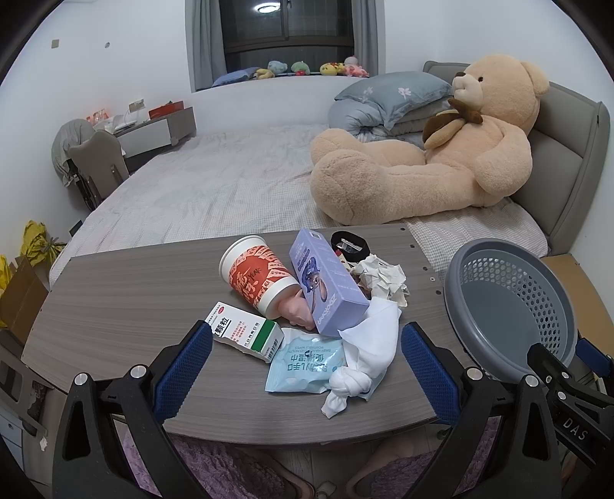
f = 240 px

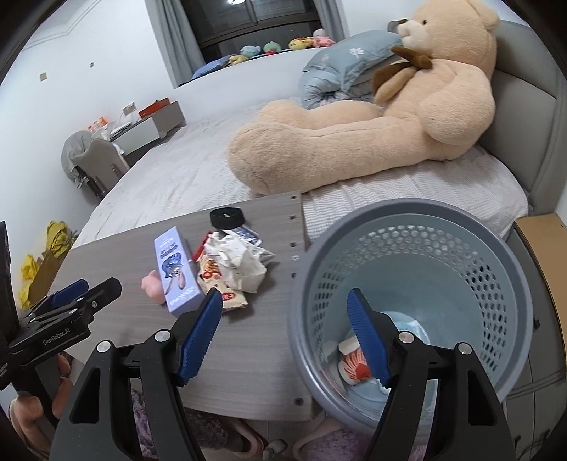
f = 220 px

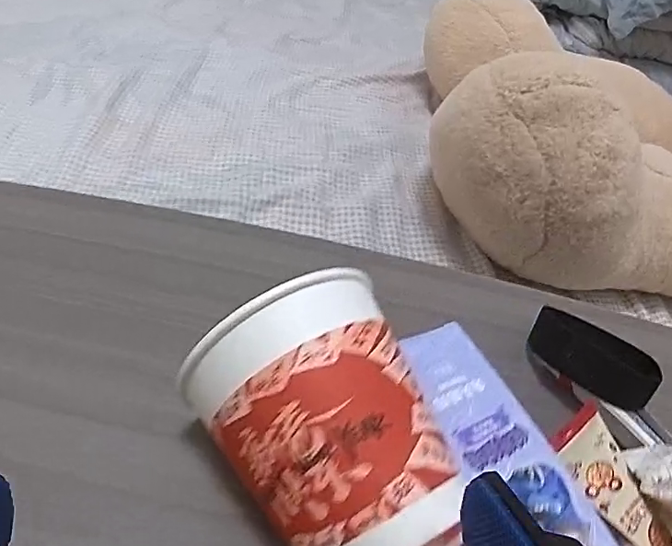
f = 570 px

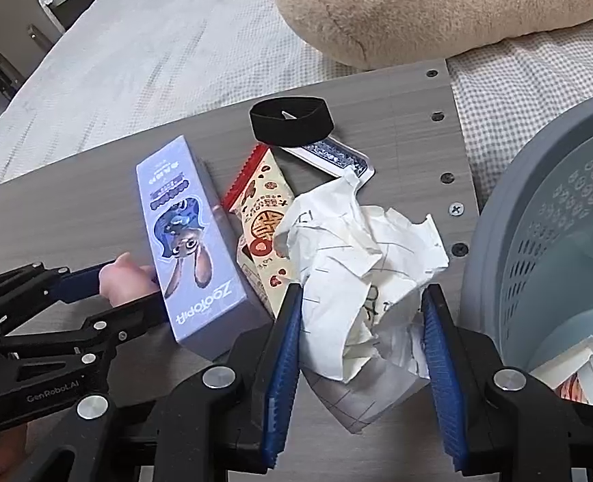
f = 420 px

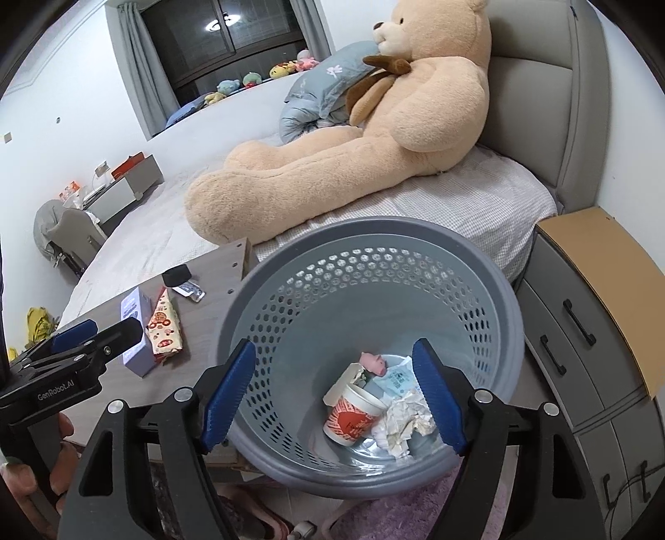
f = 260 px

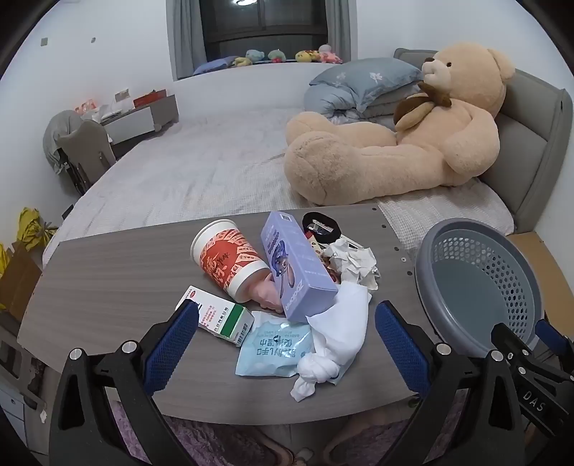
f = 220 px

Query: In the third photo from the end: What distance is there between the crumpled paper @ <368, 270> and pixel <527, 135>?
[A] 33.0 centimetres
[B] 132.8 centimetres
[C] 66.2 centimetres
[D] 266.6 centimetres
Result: A
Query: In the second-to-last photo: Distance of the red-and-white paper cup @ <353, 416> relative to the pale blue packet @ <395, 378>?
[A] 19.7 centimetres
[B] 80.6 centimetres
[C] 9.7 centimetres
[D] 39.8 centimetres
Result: C
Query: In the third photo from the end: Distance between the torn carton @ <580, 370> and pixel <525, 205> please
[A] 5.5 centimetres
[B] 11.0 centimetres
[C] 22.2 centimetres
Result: C
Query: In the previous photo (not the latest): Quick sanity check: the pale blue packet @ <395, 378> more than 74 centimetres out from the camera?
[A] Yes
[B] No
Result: B
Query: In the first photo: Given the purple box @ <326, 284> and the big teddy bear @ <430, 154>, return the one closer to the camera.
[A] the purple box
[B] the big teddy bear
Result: A
